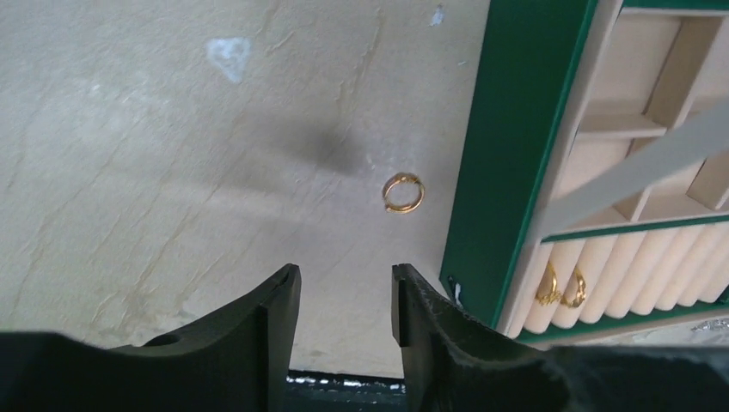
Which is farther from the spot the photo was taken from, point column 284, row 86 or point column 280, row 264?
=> point column 280, row 264
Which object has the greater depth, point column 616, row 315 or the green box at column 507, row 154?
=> Point column 616, row 315 lies farther out.
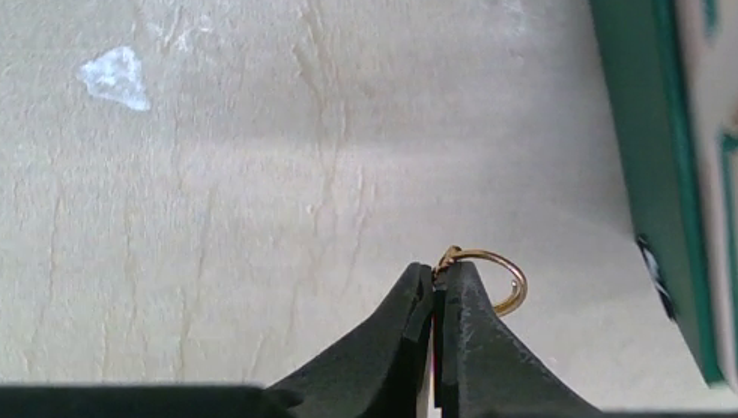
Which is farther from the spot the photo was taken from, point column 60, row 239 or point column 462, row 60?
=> point column 60, row 239
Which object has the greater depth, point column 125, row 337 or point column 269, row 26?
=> Point column 125, row 337 lies farther out.
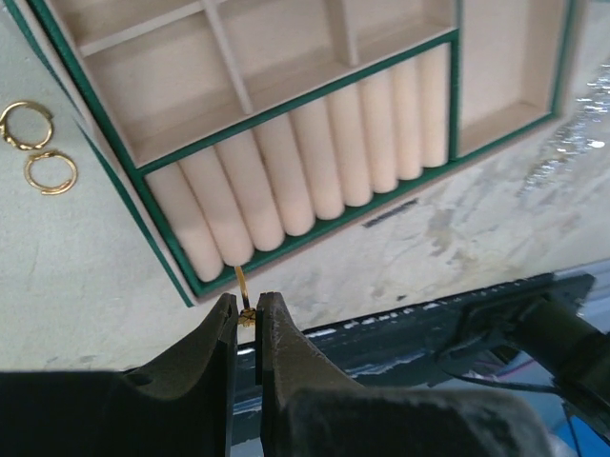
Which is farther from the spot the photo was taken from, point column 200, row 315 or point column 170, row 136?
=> point column 200, row 315
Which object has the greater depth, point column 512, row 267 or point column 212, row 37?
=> Point column 512, row 267 lies farther out.
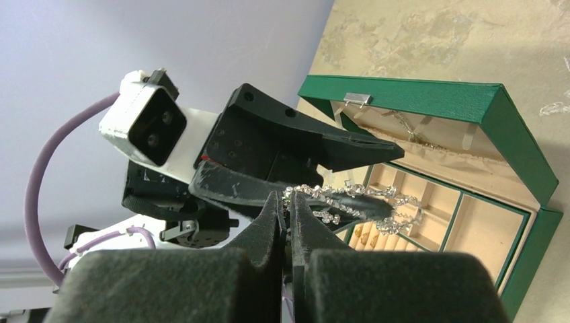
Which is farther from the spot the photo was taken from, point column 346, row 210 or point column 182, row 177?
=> point column 182, row 177
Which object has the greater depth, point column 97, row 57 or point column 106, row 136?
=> Point column 97, row 57 lies farther out.
